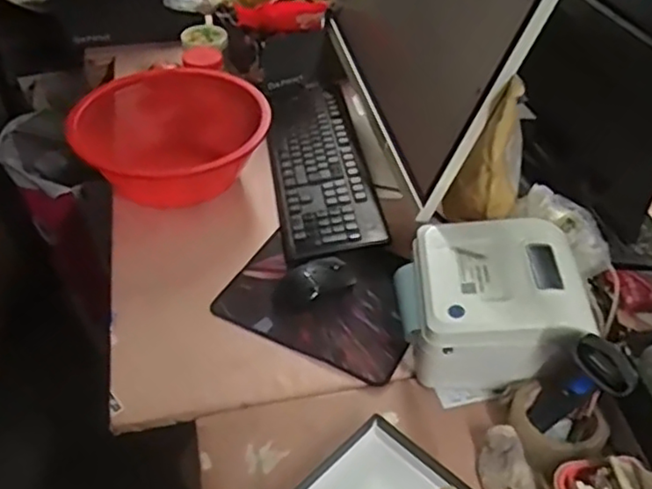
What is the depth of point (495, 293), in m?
0.72
